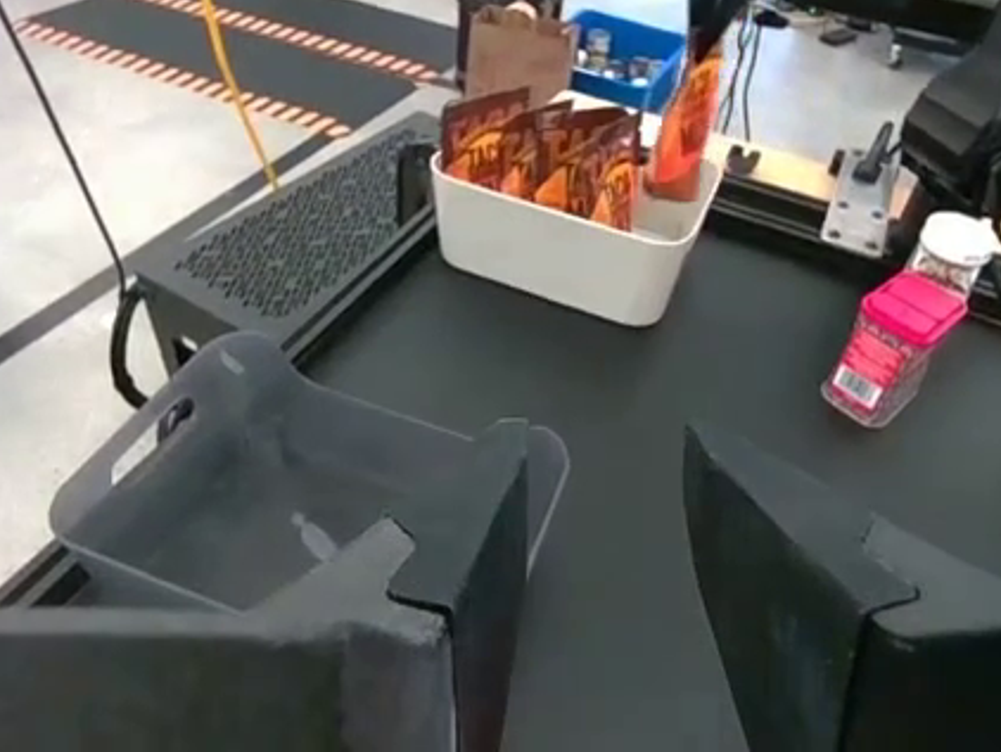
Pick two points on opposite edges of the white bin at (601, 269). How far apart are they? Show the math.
Real span ≈ 18.5 cm
Opposite edges: (440, 238), (691, 244)
Apparent span = √((691 − 440)² + (244 − 238)²) = 251 px
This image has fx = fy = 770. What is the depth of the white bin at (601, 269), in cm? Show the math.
Distance from the camera = focal length × real span ÷ apparent span = 770 × 18.5 ÷ 251 = 56.8 cm
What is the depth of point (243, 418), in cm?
41.5
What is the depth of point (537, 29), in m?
2.359
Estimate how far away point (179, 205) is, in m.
2.153
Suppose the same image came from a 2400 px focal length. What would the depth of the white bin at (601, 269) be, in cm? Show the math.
Distance from the camera = focal length × real span ÷ apparent span = 2400 × 18.5 ÷ 251 = 176.9 cm
